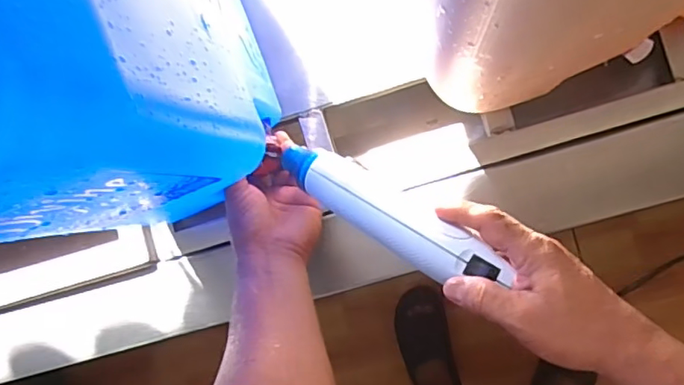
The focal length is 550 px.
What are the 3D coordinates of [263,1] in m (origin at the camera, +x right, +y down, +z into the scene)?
(-0.080, -0.196, 0.564)

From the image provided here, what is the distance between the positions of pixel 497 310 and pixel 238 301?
0.198 meters

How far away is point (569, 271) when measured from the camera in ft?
1.108

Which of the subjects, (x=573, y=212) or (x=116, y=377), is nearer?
(x=573, y=212)

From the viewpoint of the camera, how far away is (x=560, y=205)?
53.0 cm

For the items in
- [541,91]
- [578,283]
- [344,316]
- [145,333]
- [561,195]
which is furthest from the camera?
[344,316]

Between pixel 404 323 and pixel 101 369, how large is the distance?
2.315ft

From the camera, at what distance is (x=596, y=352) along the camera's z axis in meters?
0.320

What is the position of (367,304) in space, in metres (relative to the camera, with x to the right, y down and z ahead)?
(0.054, 0.242, 1.198)

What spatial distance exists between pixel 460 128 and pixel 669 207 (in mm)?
764

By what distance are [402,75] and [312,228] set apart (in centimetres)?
18.9

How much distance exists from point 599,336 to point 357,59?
356 mm

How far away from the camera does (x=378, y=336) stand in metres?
1.206

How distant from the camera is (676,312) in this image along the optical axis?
1.125m

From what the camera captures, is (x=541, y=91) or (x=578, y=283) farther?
(x=541, y=91)

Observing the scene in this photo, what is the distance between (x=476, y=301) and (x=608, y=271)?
931mm

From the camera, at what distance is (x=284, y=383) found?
1.126ft

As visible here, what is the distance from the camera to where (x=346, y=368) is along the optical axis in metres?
1.191

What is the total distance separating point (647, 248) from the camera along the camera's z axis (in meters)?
1.133

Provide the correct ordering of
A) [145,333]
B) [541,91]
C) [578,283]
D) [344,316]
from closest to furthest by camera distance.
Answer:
[578,283], [541,91], [145,333], [344,316]

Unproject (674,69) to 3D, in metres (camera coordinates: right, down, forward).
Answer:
(0.306, -0.114, 0.507)

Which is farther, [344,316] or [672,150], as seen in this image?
[344,316]

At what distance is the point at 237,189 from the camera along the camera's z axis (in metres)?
0.475
